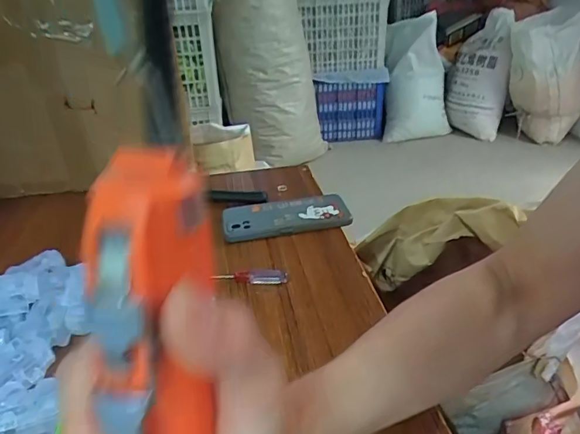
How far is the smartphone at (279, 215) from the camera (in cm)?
61.0
